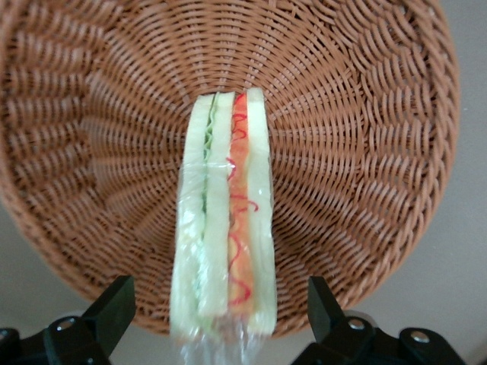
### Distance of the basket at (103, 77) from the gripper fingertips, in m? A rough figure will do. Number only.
0.17

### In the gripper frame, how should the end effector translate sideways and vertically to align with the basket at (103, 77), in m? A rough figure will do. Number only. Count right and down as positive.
(-0.09, -0.12)

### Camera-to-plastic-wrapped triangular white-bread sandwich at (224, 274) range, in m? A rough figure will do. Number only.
0.14

